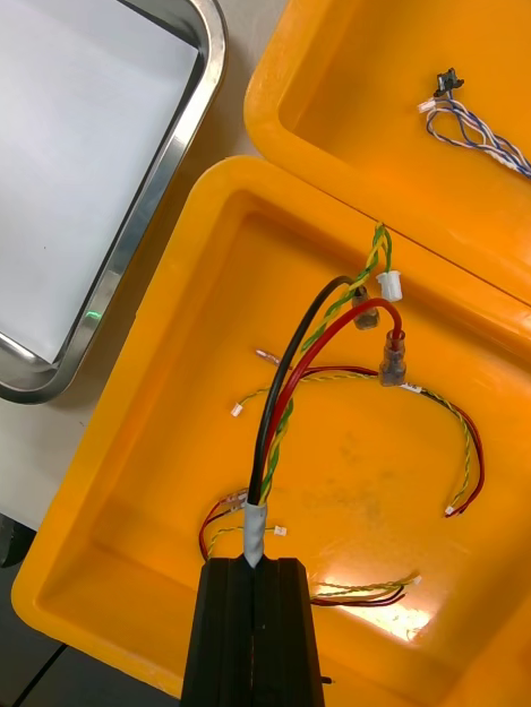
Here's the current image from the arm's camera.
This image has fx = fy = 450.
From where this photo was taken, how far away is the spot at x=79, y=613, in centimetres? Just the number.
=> 28.1
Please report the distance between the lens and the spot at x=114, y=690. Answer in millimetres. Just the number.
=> 1146
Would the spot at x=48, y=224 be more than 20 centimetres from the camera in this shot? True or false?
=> True
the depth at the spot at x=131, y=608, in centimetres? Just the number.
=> 30.2
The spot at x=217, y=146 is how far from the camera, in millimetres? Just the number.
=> 265
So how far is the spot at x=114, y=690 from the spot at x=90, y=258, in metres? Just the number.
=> 1.313
